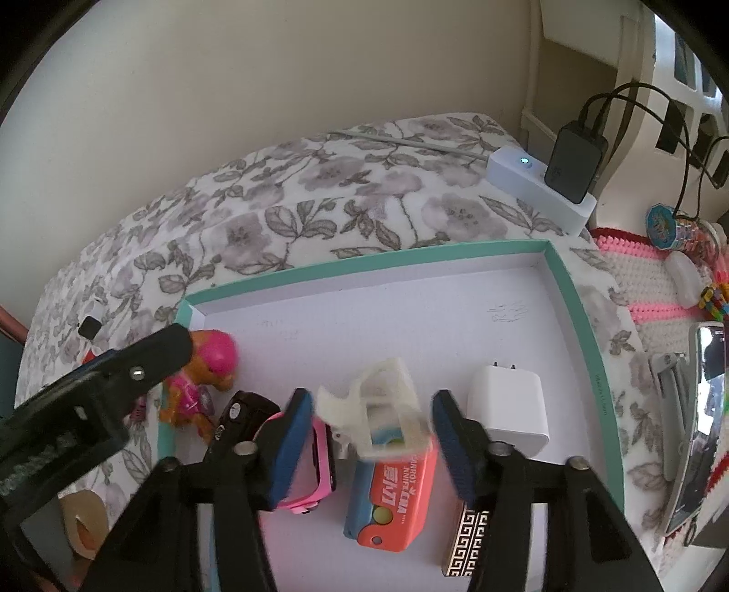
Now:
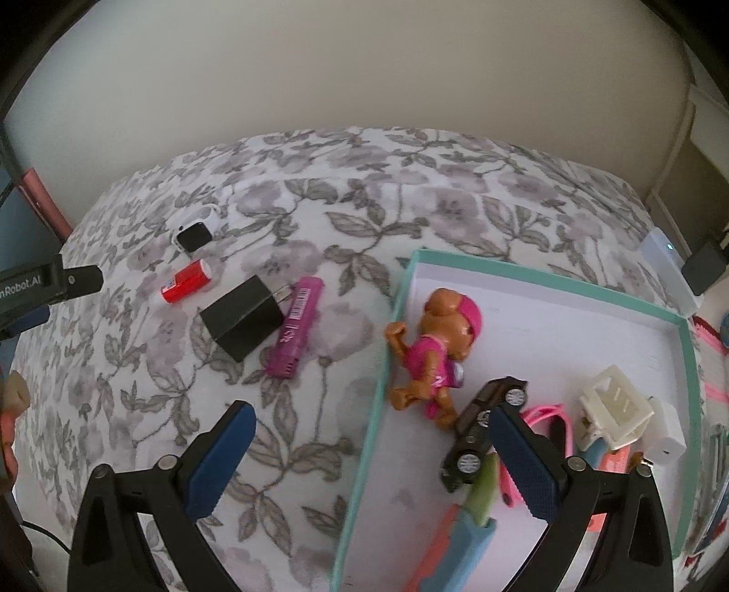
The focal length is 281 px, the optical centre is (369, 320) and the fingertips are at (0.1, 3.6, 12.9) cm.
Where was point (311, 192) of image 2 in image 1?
[149, 264]
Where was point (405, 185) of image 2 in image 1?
[205, 230]
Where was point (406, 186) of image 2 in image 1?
[205, 231]
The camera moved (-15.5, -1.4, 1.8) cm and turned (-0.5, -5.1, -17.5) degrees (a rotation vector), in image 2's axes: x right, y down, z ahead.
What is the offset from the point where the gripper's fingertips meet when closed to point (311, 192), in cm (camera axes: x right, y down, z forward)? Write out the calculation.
Match in image 1: (149, 264)
Lens distortion: too large to triangulate
Estimated depth ≈ 27.1 cm
Right of the camera ≈ -6.1 cm
Down from the camera ≈ -13.6 cm
Offset = (right, down, depth) - fingertips = (-6.1, -13.6, 27.1) - (0.1, 3.6, 12.9) = (-6.2, -17.2, 14.2) cm
Would the fingertips close on that exact spot? no
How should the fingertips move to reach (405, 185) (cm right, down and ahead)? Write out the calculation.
Match in image 1: (205, 230)
Lens distortion: too large to triangulate
Estimated depth ≈ 25.5 cm
Right of the camera ≈ 3.6 cm
Down from the camera ≈ -13.5 cm
Offset = (right, down, depth) - fingertips = (3.6, -13.5, 25.5) - (0.1, 3.6, 12.9) = (3.5, -17.1, 12.6) cm
Would the fingertips close on that exact spot? no
